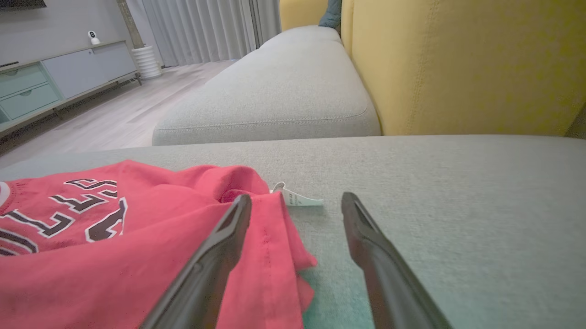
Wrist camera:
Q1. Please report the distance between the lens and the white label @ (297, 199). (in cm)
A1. 19.7

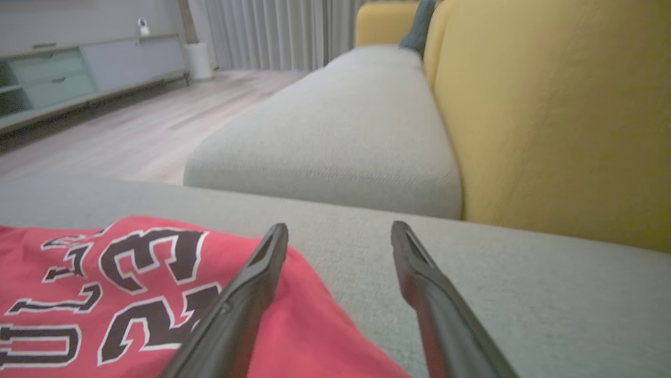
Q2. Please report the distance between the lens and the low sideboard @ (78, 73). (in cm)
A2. 170.8

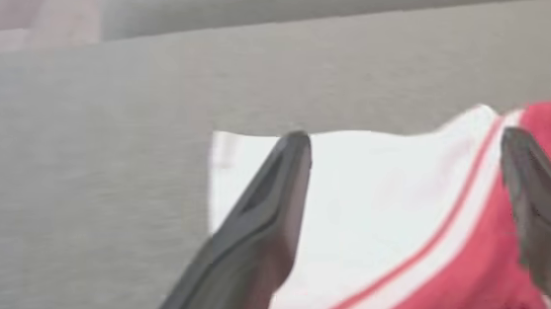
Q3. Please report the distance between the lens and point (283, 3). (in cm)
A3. 51.7

